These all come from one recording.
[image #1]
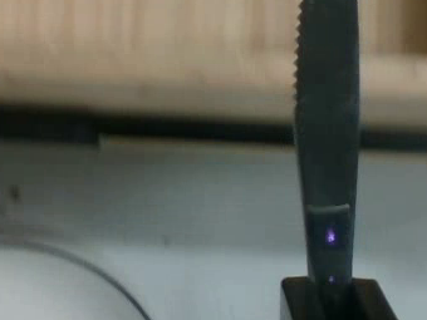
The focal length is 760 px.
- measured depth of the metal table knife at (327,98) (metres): 0.174
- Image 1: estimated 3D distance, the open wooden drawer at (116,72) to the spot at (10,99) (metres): 0.054
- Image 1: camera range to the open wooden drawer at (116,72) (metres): 0.308
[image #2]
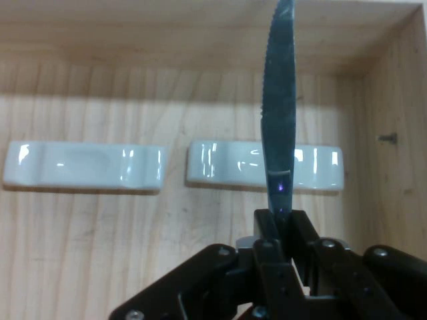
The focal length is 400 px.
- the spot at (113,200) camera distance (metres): 0.287
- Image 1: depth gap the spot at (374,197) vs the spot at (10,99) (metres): 0.080
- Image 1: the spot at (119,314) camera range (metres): 0.381
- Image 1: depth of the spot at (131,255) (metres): 0.406
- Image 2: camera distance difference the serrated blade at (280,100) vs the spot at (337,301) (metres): 0.068
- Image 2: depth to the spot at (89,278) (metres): 0.272
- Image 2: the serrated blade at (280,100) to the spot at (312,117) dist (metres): 0.142
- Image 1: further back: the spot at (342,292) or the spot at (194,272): spot at (194,272)
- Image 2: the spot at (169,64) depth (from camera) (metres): 0.308
